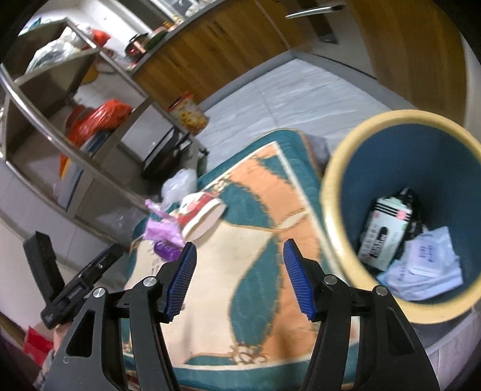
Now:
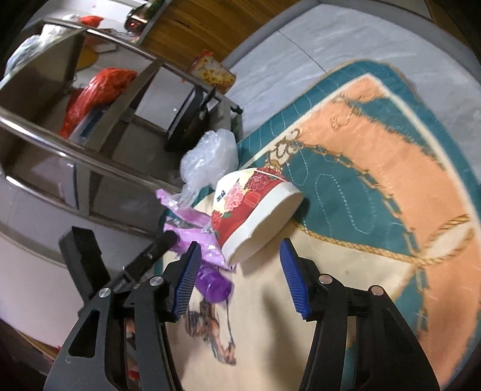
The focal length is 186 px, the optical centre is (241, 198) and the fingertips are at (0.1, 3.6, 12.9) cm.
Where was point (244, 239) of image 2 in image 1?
[193, 225]
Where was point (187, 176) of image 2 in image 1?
[166, 193]
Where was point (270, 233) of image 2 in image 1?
[208, 224]
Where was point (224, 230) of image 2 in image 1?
[184, 222]
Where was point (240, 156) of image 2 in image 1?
[198, 186]
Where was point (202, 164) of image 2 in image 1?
[176, 187]
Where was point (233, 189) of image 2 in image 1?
[191, 202]
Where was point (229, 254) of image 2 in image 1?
[185, 235]
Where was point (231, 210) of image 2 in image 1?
[189, 212]
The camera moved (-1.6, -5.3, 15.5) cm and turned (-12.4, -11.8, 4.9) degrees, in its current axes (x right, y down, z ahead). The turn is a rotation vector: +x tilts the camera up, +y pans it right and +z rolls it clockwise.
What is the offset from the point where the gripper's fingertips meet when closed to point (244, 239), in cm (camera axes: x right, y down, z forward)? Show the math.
Same point in image 1: (193, 225)
Lens distortion: small
Corrected for the turn = (193, 225) rotated by (12.4, 11.8, -4.9) degrees = (233, 186)
Parallax in y = 186 - 239 = -53 px
Pixels from centre = 186 - 198 = -12 px
Depth = (focal length * move down - pixels from centre * move ahead) / parallax = (186 * (-5.3) - (-12) * 15.5) / (-53) = (-985.8 - (-186)) / (-53) = -799.8 / (-53) = 15.1 cm
Right of the camera = (x - centre x) * depth / focal length = (244 - 241) * 15.1 / 186 = 0.2 cm
Down from the camera = (y - centre y) * depth / focal length = (239 - 198) * 15.1 / 186 = 3.3 cm
Offset = (right, down, depth) - fingertips = (0.2, 3.3, 15.1) - (0.1, 3.6, 12.9) = (0.1, -0.3, 2.2) cm
If I closed now, would that point be between the fingertips? no
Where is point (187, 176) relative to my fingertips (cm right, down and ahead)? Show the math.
Same point in image 1: (166, 193)
Lens distortion: too large to triangulate
Estimated depth ~ 22.2 cm
Right of the camera ~ -6.7 cm
Down from the camera ~ -2.8 cm
Offset = (right, down, depth) - fingertips = (-6.7, -2.8, 22.2) - (0.1, 3.6, 12.9) = (-6.8, -6.4, 9.3) cm
If I closed now, would that point be between the fingertips? no
